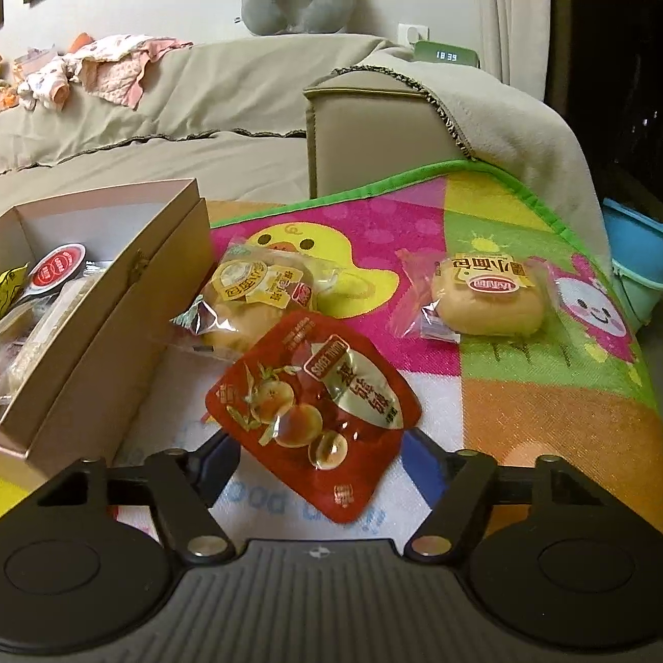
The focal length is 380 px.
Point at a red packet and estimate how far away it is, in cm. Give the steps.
Location: (321, 408)
Edges: (253, 347), (388, 465)
Span in pixels = √((388 - 253)² + (465 - 347)²) = 179 px
Physical span ≈ 7.7 cm
Distance from the camera = focal length · physical span / span in pixels = 380 · 7.7 / 179 = 16.3 cm
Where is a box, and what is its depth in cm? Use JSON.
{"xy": [74, 408], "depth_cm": 13.0}
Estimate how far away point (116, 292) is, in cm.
15.9
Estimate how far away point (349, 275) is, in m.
0.261
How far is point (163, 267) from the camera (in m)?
0.199
